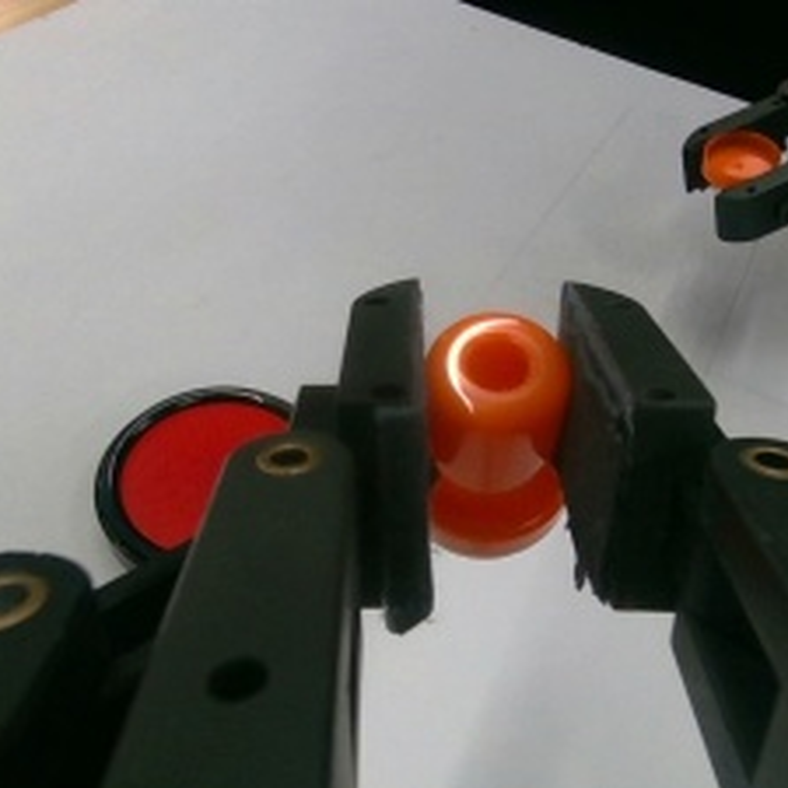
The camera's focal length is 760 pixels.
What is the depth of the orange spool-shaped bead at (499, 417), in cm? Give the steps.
Physical size ≈ 3.4 cm
Endpoints: (499, 313), (499, 555)
Size in the image = 555 - 313 = 242 px
Depth = focal length · physical size / size in the image = 760 · 3.4 / 242 = 10.7 cm
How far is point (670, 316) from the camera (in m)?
0.317
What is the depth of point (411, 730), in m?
0.191
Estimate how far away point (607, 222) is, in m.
0.355
